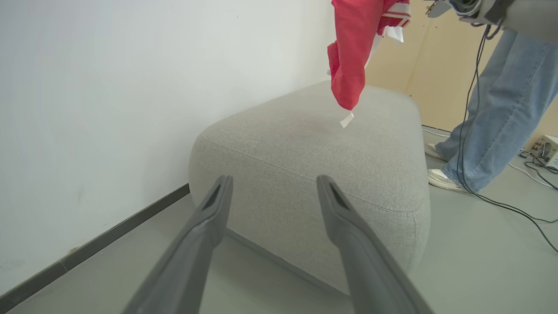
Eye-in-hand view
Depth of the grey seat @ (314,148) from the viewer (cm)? Around 45.8 centimetres.
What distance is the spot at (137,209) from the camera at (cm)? Around 67.2 centimetres.
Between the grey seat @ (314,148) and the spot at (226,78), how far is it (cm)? Around 53.8 centimetres.
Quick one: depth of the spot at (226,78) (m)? Around 0.807 metres.
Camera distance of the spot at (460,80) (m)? Around 1.594 metres.
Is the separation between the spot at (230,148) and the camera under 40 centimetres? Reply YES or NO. NO.
